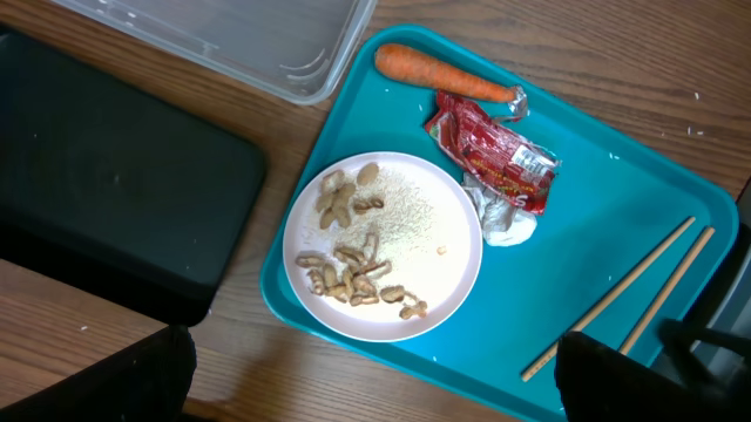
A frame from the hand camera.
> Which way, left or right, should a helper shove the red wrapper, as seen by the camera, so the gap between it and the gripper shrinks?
left
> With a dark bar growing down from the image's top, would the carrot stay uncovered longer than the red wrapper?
no
